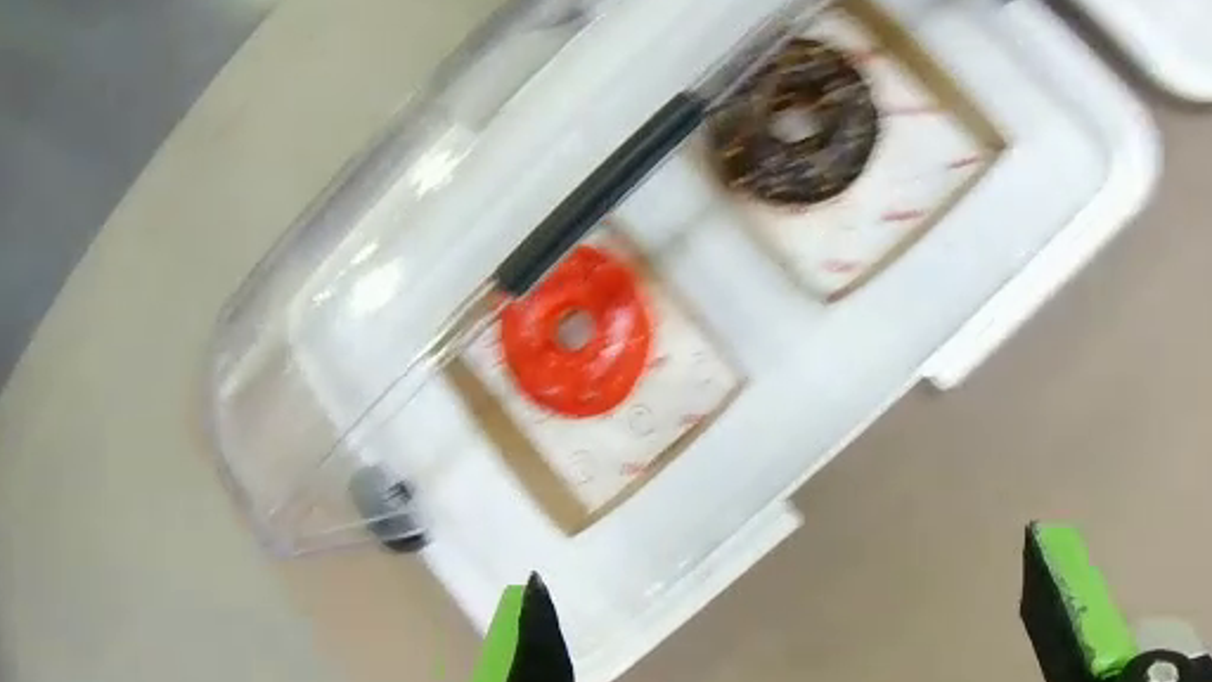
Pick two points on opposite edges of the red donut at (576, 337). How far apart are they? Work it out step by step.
Real span: about 8.3 cm
Edges: (520, 388), (640, 291)
Span in the image = sqrt((640 - 520)^2 + (388 - 291)^2) = 154 px
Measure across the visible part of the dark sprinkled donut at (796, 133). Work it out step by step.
Real span: about 9.0 cm
Edges: (735, 188), (861, 76)
Span in the image = sqrt((861 - 735)^2 + (188 - 76)^2) = 169 px
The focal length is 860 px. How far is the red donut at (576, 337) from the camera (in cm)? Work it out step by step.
Depth = focal length * real span / span in the image = 860 * 8.3 / 154 = 46.4 cm
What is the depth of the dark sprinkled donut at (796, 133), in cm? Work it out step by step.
Depth = focal length * real span / span in the image = 860 * 9.0 / 169 = 45.8 cm
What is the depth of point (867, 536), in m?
0.45
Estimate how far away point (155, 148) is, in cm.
166.7
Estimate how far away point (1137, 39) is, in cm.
41.6
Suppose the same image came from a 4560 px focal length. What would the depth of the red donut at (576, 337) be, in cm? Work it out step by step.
Depth = focal length * real span / span in the image = 4560 * 8.3 / 154 = 245.8 cm
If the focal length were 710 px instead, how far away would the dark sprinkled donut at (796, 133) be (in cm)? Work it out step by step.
Depth = focal length * real span / span in the image = 710 * 9.0 / 169 = 37.8 cm
